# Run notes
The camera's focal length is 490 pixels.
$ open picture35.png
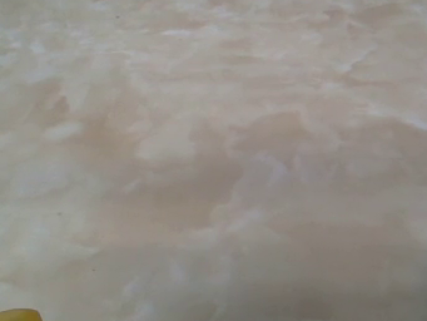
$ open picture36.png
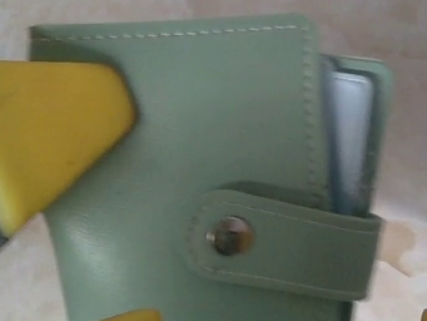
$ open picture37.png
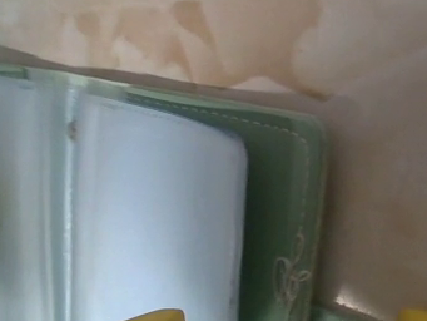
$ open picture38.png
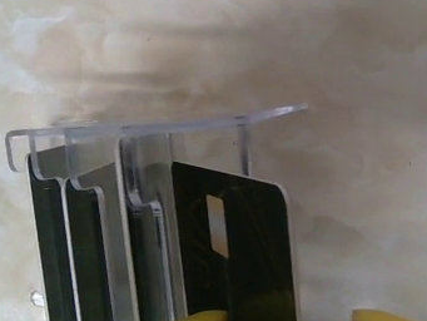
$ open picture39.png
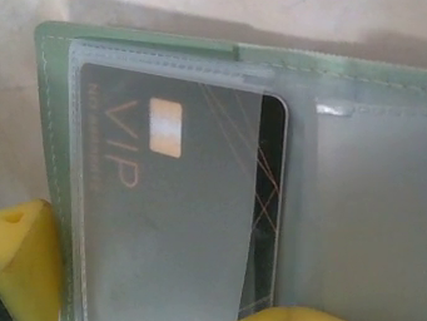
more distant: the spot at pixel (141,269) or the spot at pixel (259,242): The spot at pixel (141,269)
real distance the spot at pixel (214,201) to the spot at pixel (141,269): 3.0 cm
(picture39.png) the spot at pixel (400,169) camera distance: 7.7 cm
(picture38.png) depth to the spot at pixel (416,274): 16.8 cm
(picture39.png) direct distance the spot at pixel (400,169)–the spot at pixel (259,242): 3.4 cm
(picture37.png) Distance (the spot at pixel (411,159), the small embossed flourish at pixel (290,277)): 3.6 cm
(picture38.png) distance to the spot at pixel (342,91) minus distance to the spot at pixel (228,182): 7.1 cm
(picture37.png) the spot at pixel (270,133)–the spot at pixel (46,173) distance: 7.8 cm
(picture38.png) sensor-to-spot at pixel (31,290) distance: 21.3 cm
